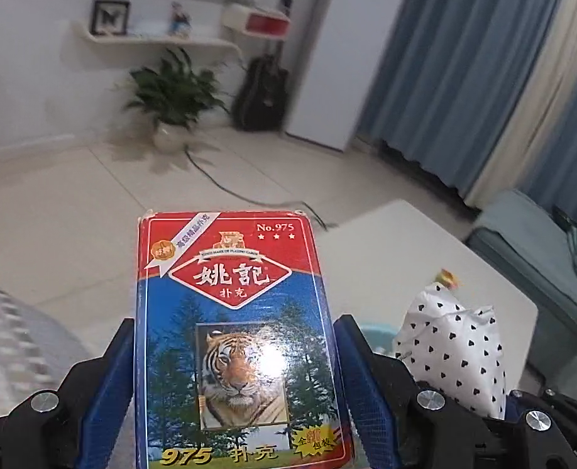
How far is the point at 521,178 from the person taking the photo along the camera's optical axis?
86.40 inches

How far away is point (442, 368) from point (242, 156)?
2.093 meters

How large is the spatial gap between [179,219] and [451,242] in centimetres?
129.7

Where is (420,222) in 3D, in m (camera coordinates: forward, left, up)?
(1.313, -0.468, 0.042)

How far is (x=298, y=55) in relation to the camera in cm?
249.5

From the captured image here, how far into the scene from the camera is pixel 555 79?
184.8cm

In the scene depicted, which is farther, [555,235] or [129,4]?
[555,235]

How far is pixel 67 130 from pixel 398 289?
5.350ft

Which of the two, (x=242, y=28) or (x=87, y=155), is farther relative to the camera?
(x=242, y=28)

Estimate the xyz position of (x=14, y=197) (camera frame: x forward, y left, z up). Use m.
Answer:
(1.268, 1.091, 0.150)

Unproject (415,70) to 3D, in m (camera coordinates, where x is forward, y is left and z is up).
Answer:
(2.475, -0.930, 1.149)

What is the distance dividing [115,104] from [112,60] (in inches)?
9.49

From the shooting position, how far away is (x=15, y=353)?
6.99 inches

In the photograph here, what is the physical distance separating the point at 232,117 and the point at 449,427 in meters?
2.525

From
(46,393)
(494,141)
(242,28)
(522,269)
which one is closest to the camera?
(46,393)

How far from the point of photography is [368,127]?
279.6cm

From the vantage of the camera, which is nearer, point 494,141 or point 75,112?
point 75,112

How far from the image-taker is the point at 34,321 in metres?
0.204

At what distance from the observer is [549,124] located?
76.95 inches

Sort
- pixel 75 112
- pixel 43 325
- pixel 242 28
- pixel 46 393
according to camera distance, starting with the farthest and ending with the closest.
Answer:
1. pixel 242 28
2. pixel 75 112
3. pixel 43 325
4. pixel 46 393

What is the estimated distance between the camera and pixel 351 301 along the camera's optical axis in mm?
856

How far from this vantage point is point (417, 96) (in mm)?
2474

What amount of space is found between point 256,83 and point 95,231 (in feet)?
4.880
